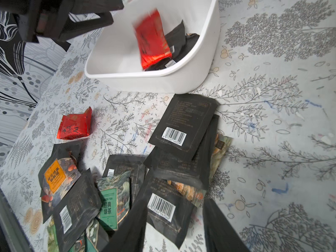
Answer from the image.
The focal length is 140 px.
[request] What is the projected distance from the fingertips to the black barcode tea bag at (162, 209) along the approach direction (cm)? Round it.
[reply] 4 cm in the pointing direction.
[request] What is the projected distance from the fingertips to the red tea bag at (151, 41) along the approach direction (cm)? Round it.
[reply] 24 cm in the pointing direction.
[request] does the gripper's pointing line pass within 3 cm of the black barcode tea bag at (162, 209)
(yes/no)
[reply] No.
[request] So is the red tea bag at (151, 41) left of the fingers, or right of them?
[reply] Confirmed: left.
